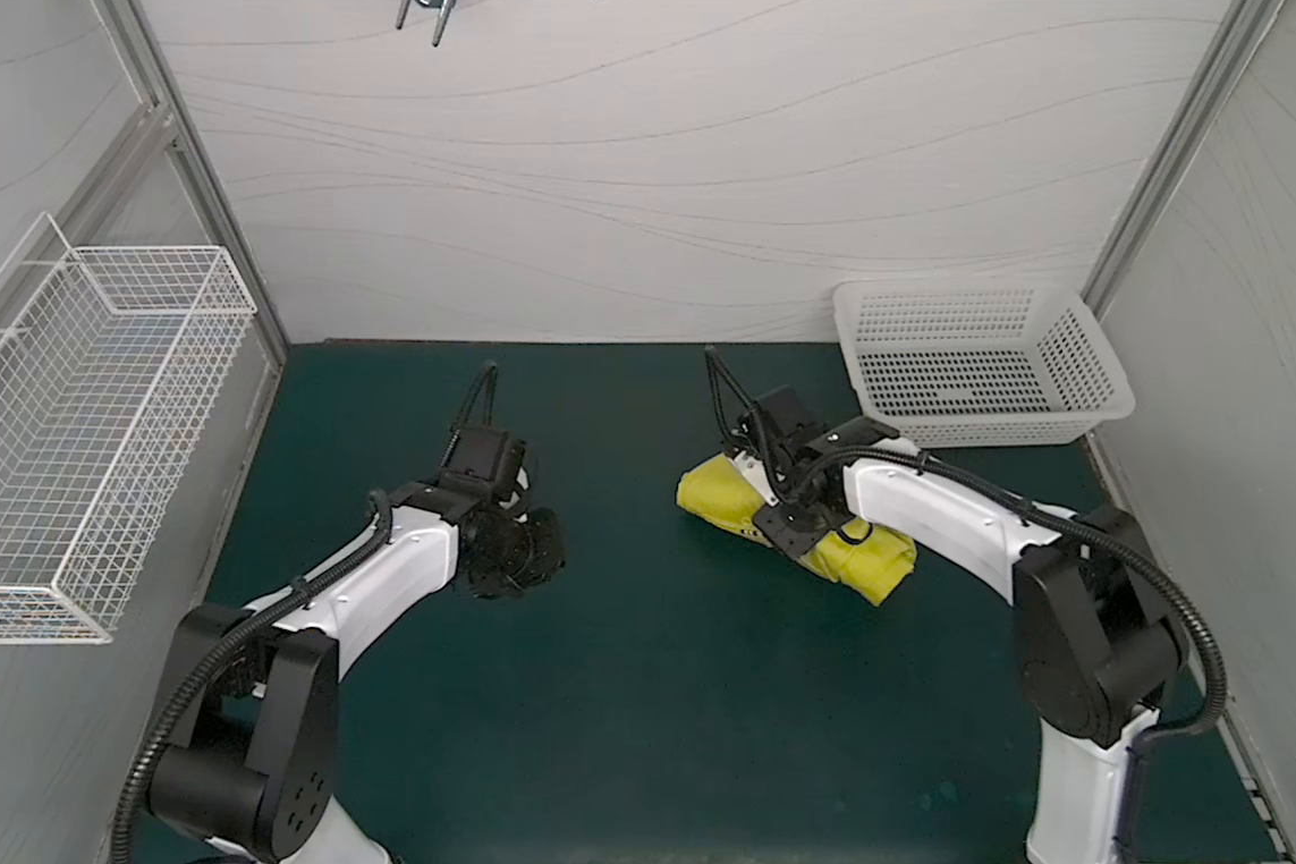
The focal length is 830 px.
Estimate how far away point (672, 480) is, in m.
1.036
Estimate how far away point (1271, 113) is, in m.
0.882
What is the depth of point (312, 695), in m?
0.456
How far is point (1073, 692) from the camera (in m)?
0.514
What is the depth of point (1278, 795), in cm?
88.7
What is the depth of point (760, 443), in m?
0.773
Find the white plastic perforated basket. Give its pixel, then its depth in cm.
(999, 362), 122.1 cm
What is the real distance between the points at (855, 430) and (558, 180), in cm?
56.7
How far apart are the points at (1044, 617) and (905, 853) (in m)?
0.423
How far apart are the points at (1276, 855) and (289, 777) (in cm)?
90.7
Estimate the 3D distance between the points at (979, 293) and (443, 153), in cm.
76.6
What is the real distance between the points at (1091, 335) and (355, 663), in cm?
102.4
